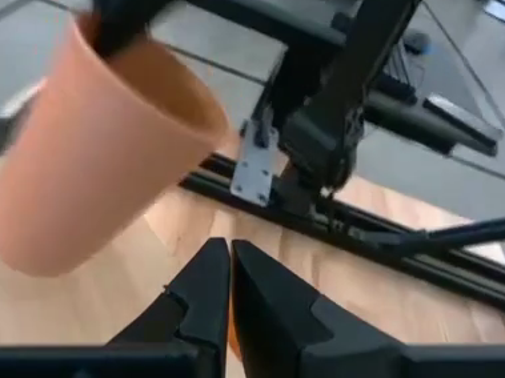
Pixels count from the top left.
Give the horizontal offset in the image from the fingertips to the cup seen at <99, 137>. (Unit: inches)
left 1.8
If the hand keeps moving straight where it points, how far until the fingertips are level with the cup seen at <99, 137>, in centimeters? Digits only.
7.0
